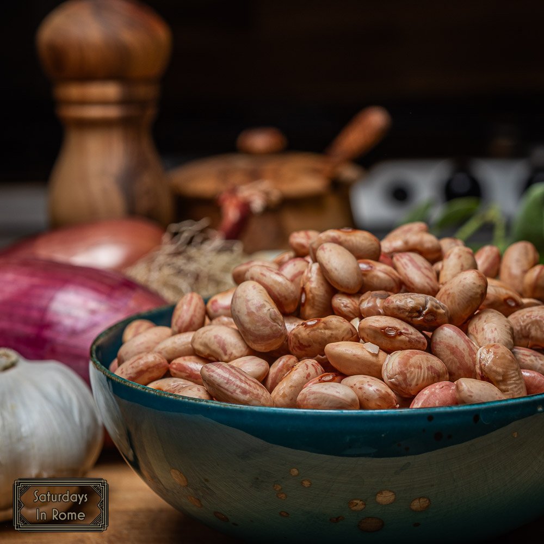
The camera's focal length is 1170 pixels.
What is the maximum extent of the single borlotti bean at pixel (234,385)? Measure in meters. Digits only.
0.020
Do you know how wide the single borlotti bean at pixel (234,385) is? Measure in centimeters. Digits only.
0.9
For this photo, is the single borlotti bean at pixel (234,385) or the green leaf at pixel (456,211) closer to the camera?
single borlotti bean
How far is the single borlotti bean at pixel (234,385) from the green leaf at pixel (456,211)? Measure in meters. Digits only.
0.194
